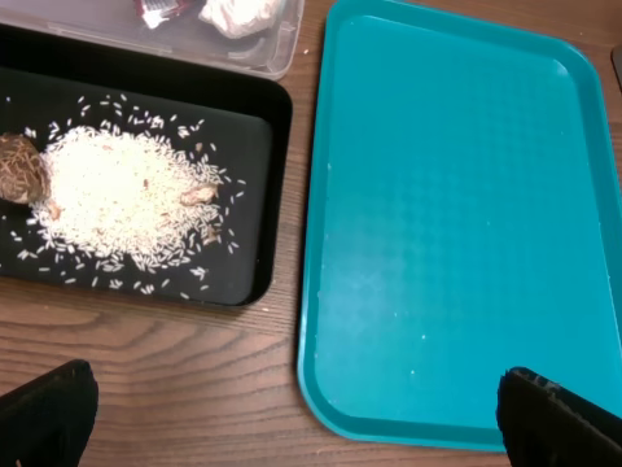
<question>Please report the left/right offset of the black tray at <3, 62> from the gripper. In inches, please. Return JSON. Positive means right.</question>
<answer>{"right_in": -9.4}</answer>
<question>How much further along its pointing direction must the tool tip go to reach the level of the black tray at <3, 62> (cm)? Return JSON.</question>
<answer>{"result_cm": 28.9}</answer>
